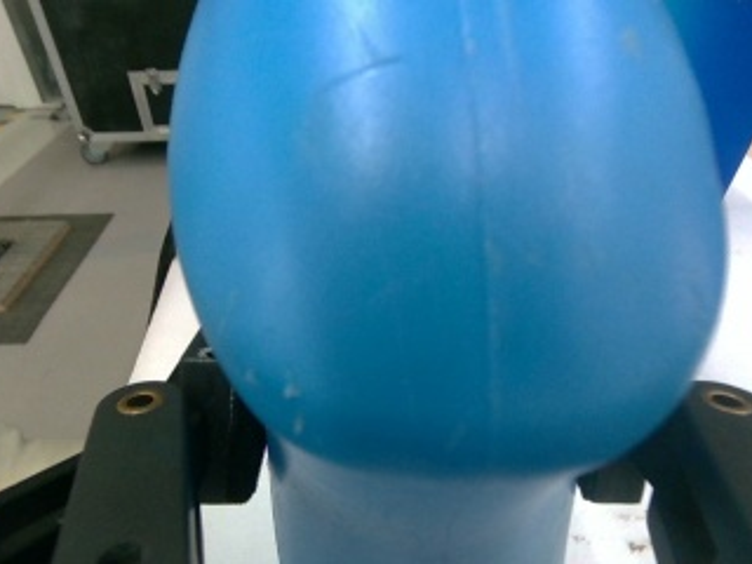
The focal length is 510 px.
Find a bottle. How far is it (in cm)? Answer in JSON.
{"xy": [442, 236], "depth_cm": 4.5}
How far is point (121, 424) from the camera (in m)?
0.067
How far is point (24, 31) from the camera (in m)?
2.265
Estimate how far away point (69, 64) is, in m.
1.702
